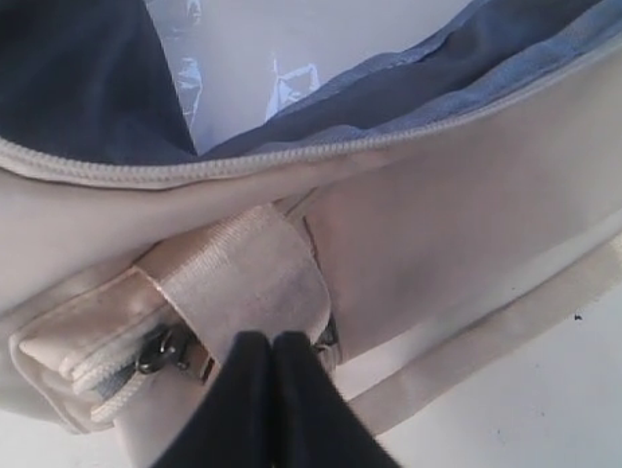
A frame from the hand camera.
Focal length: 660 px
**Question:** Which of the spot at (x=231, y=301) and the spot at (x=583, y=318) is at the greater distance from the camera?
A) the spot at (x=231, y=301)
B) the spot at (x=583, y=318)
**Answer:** B) the spot at (x=583, y=318)

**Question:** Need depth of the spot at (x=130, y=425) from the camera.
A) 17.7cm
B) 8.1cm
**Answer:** A) 17.7cm

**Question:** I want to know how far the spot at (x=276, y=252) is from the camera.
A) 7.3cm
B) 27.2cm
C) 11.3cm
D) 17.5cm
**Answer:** D) 17.5cm

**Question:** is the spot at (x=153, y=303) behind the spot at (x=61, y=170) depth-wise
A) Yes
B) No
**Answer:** A) Yes

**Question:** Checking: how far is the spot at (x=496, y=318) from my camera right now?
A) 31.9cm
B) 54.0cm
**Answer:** A) 31.9cm

